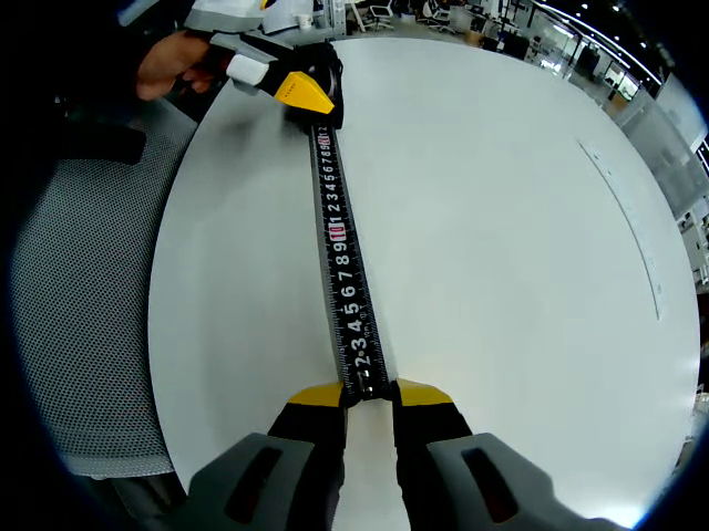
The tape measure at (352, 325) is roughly 2cm across.
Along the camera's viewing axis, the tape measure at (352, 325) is 12cm out.
